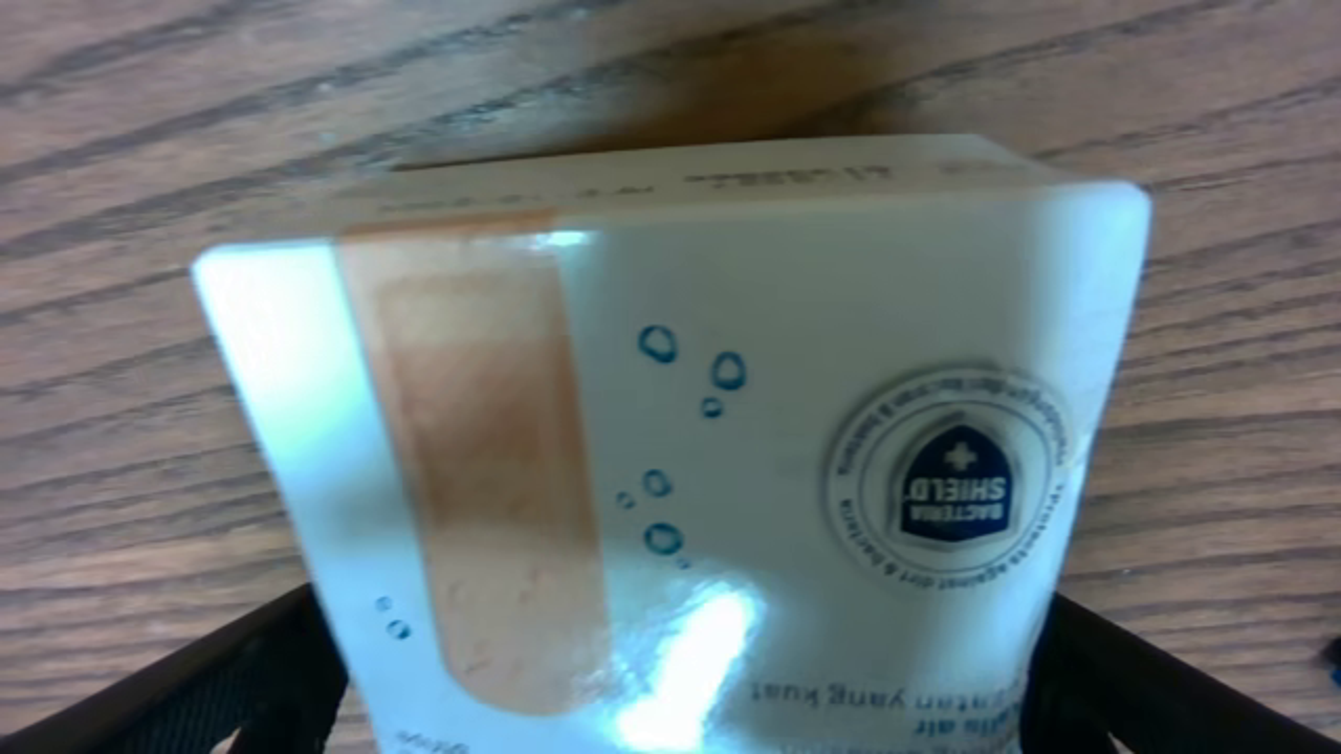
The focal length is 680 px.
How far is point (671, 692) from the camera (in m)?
0.071
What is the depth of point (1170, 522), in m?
0.108
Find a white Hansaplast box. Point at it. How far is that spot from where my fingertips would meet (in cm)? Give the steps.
Where the fingertips would meet: at (662, 623), depth ≈ 9.5 cm
White Hansaplast box: at (673, 390), depth ≈ 5.8 cm
Ahead = object depth - fingertip depth = 5.8 - 9.5 = -3.7 cm
Right of the fingertips ≈ 0.1 cm
Down from the fingertips ≈ -3.3 cm
Distance = √(ahead² + right² + down²) = √((-3.7)² + 0.1² + (-3.3)²) = 5.0 cm
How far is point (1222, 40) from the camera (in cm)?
8.0
